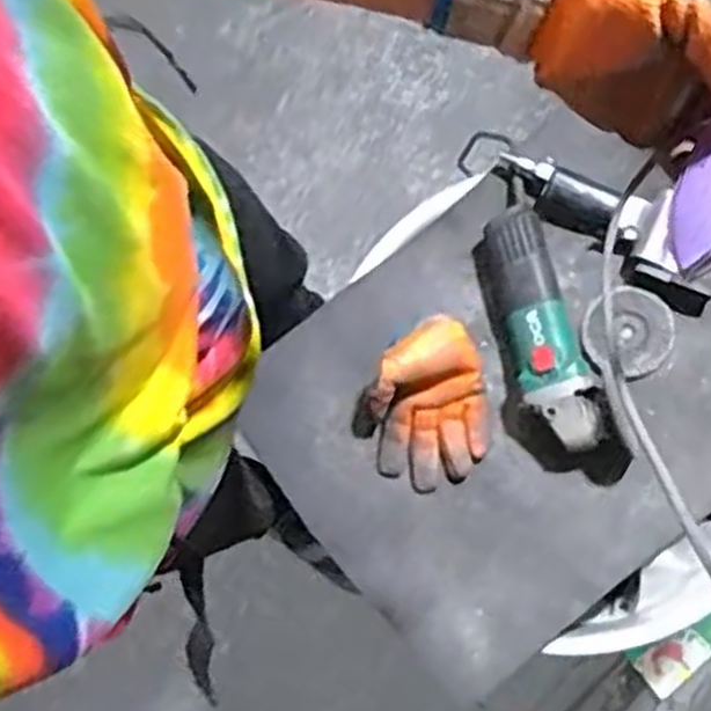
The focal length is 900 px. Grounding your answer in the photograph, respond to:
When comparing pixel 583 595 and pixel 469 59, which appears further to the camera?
pixel 469 59

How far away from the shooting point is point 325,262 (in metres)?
1.39

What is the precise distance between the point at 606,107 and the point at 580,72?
0.02m

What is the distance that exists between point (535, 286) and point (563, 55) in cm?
46.7

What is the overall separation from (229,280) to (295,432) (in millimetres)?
373

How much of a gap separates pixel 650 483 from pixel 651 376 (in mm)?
107

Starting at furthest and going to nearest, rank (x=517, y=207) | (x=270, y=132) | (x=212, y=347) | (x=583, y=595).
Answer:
(x=270, y=132), (x=517, y=207), (x=583, y=595), (x=212, y=347)

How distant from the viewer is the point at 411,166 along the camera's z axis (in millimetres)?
1385

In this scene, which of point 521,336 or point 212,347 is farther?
point 521,336

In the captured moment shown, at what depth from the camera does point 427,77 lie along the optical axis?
140.6 centimetres

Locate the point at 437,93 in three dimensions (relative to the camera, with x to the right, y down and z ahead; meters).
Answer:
(0.136, -0.397, 1.399)

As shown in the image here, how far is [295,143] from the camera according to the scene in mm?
1393

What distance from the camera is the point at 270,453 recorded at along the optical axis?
0.89 metres

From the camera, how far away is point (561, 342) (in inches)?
33.65

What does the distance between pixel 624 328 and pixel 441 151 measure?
0.58 metres

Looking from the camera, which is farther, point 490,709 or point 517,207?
point 490,709

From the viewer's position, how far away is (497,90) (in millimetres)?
1391

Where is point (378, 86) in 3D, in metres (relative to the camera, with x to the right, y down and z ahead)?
(0.048, -0.405, 1.409)

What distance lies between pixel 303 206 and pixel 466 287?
52.3 cm

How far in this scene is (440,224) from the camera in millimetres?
933

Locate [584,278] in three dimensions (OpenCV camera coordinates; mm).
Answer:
(240, -79, 909)

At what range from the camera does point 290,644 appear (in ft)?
4.08

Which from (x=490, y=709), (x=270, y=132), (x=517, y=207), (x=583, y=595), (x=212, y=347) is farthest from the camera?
(x=270, y=132)
